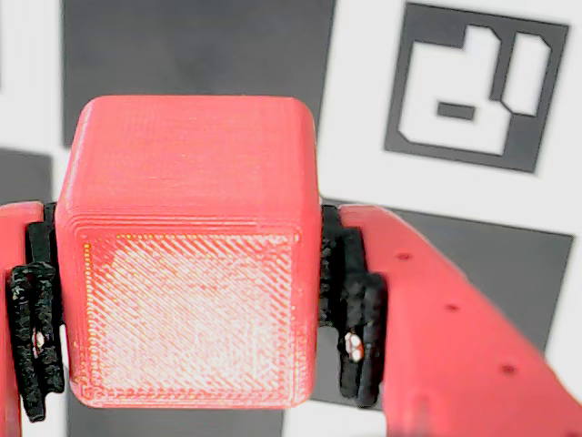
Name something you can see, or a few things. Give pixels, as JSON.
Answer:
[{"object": "bench", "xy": [363, 82]}, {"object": "red cube", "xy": [186, 251]}]

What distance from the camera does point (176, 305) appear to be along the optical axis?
0.315 feet

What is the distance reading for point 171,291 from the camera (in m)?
0.095
